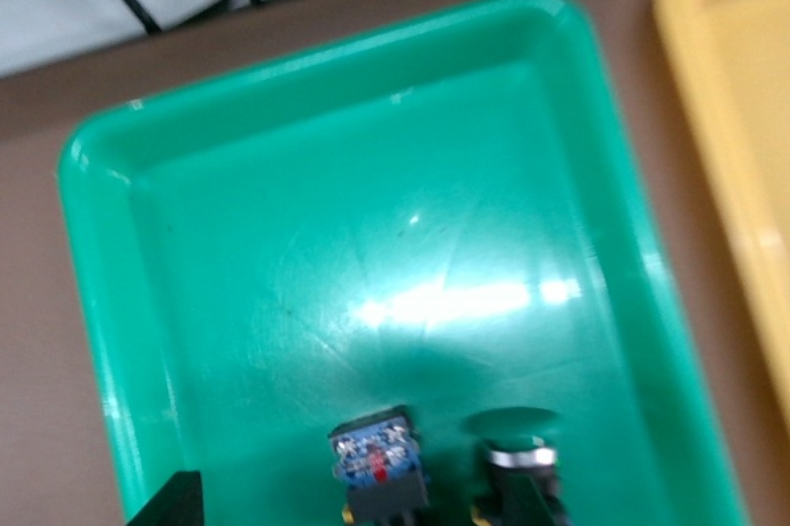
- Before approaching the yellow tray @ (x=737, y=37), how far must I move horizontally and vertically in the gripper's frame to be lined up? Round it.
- 7 inches to the right, 7 inches up
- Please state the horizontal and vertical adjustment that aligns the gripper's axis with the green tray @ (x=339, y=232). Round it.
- 1 inch to the left, 3 inches up
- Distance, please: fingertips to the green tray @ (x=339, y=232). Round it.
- around 5 inches
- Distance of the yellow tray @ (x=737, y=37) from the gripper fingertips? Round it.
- around 10 inches
